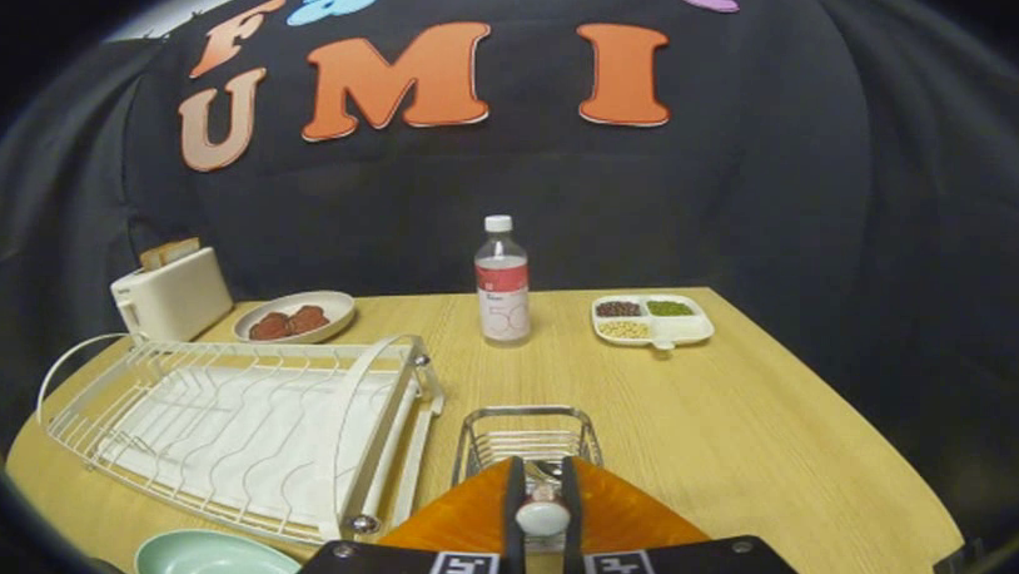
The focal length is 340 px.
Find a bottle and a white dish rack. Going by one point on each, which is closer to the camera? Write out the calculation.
Bottle: at (500, 257), depth ≈ 41.0 cm
White dish rack: at (249, 429), depth ≈ 27.9 cm
Compare the depths: 27.9 < 41.0
Answer: white dish rack
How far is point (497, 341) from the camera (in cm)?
44.4
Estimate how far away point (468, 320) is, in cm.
51.5
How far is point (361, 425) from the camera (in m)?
0.30
